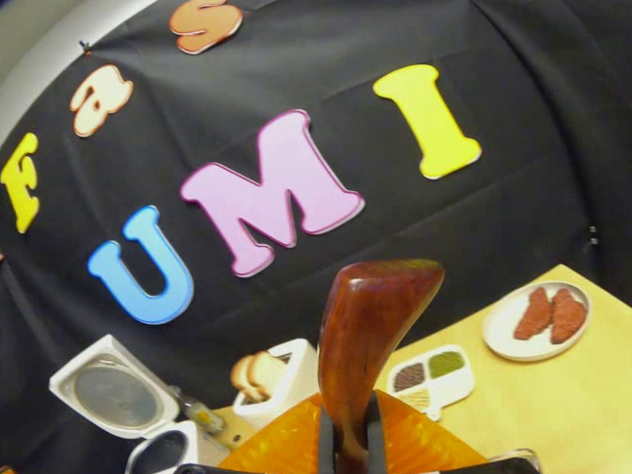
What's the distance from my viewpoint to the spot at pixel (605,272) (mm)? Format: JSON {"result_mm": 610}
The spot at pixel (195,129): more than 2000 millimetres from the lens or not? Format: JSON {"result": false}
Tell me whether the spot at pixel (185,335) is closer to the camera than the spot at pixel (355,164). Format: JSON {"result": false}
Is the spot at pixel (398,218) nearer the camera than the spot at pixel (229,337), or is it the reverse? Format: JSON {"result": "spot at pixel (398,218)"}
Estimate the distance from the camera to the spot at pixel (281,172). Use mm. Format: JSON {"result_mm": 677}
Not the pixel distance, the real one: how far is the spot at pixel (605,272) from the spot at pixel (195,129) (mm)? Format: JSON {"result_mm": 1195}
